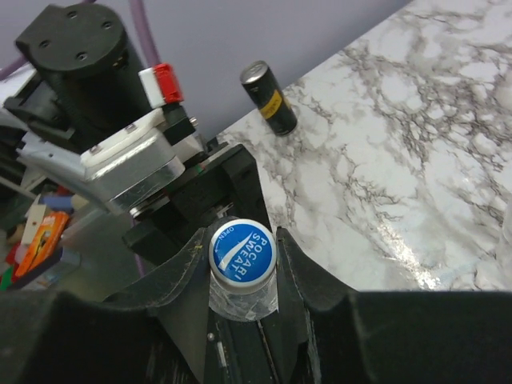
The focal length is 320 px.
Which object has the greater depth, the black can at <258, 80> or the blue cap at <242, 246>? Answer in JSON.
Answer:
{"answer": "black can"}
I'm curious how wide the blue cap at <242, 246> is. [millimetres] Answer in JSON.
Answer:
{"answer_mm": 22}
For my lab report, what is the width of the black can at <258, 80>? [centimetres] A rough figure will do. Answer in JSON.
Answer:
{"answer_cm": 5}
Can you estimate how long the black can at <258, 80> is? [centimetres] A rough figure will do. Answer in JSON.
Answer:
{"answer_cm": 15}
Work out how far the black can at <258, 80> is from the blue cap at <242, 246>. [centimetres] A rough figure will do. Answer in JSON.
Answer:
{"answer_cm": 45}
